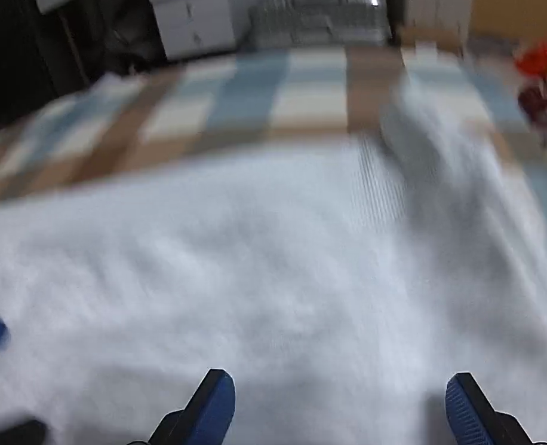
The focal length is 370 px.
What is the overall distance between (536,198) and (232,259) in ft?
0.657

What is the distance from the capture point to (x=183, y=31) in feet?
4.833

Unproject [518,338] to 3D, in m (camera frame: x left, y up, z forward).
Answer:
(-0.085, -0.039, 0.105)

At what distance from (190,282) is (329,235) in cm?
6.2

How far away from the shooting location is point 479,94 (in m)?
0.305

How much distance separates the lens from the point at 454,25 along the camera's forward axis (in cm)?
123.7

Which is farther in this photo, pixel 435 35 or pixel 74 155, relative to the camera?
pixel 435 35

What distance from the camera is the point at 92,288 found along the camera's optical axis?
160 mm

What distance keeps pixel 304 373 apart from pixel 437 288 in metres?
0.062

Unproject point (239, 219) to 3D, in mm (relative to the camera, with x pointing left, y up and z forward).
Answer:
(15, 2, 165)

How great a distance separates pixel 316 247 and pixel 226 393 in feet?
0.230

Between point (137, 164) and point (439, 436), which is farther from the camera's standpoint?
point (137, 164)

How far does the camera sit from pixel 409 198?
0.162m

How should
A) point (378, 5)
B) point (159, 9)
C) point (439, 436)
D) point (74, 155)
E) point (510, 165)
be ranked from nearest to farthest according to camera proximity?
point (439, 436)
point (510, 165)
point (74, 155)
point (378, 5)
point (159, 9)

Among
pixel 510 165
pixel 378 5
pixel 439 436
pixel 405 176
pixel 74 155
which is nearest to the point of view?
pixel 439 436

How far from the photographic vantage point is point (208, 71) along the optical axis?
15.70 inches

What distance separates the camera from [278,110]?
300mm

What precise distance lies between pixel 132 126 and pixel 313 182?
24.0cm

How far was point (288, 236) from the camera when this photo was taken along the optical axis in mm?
156

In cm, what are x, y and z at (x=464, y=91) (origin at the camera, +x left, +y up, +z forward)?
(-17.5, 13.3, 30.8)

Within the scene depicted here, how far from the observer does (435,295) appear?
0.437ft

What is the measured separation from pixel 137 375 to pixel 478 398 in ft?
0.391

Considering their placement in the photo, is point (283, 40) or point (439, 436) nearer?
point (439, 436)
